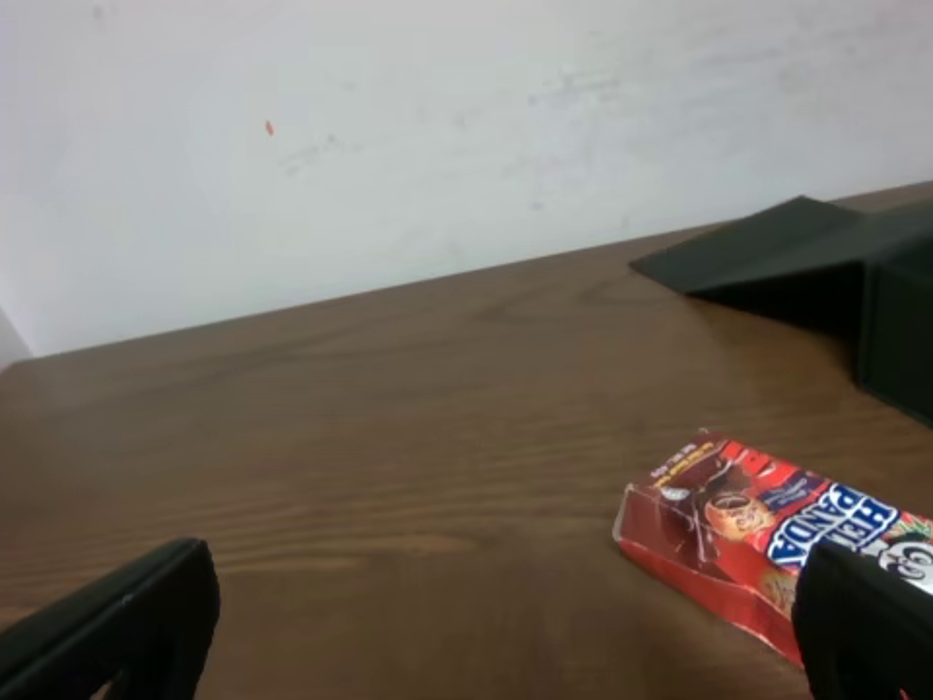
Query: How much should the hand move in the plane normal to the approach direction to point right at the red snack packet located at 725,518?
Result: Aligning the claw with the red snack packet located at 725,518 in the tool frame takes 86 mm right and 91 mm down.
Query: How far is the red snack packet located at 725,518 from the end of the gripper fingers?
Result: The red snack packet located at 725,518 is 172 mm away.
